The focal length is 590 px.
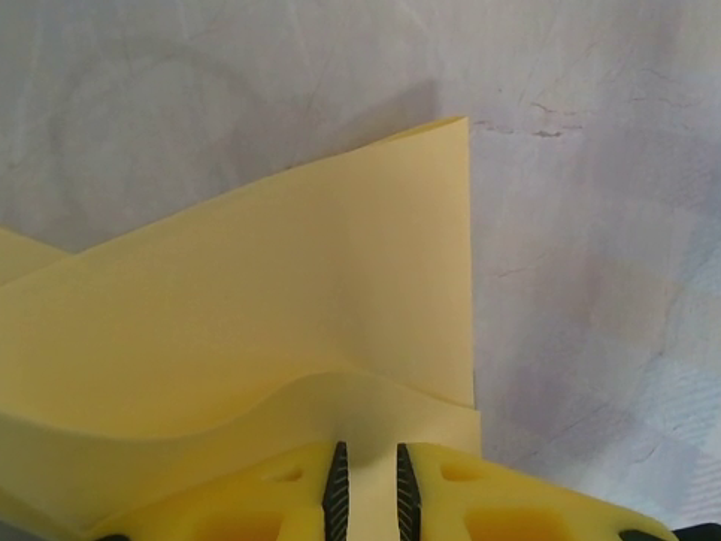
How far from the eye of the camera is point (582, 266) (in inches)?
5.38

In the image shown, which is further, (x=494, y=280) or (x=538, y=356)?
(x=538, y=356)

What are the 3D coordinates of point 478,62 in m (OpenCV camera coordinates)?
(0.018, -0.032, 0.089)

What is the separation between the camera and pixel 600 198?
0.436 feet

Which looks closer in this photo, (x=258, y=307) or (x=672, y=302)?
(x=258, y=307)

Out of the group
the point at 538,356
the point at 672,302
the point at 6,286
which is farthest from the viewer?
the point at 672,302

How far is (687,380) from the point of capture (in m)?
0.237

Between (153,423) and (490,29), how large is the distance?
0.241ft

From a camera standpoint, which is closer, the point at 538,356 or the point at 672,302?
the point at 538,356

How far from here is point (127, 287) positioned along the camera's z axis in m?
0.061

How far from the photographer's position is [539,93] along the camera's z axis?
103mm

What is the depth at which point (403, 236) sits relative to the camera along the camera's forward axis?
8.8cm

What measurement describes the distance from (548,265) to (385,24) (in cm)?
7.0

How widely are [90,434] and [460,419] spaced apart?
7.2 centimetres

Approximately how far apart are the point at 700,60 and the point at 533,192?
0.078 meters

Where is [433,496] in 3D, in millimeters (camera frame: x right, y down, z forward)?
(9, 27, 71)

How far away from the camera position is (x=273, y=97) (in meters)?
0.067

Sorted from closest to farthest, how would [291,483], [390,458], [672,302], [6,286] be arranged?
[6,286] < [291,483] < [390,458] < [672,302]

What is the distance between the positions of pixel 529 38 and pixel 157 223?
6.9cm

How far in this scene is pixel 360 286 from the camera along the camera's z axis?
85mm

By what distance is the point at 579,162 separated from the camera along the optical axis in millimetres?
121

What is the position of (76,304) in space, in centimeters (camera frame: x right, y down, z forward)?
(-2.8, 0.3, 5.8)

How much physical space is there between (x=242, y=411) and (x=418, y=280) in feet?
0.112
